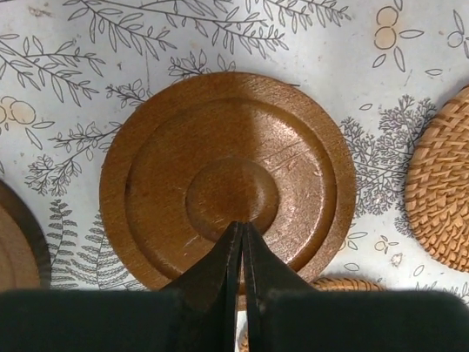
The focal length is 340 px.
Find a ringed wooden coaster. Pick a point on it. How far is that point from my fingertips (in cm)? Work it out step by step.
Where the fingertips would meet: pixel (240, 227), depth ≈ 14.9 cm
Ringed wooden coaster: pixel (223, 149), depth ≈ 13.6 cm
Ahead = object depth - fingertip depth = 13.6 - 14.9 = -1.3 cm
Right of the fingertips ≈ -0.7 cm
Down from the fingertips ≈ -3.3 cm
Straight-line distance = sqrt(ahead^2 + right^2 + down^2) = sqrt((-1.3)^2 + (-0.7)^2 + (-3.3)^2) = 3.6 cm
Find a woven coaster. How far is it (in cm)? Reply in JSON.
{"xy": [466, 175], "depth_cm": 15.8}
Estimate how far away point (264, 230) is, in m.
0.15
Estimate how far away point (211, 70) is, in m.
0.14
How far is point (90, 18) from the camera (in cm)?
12.5
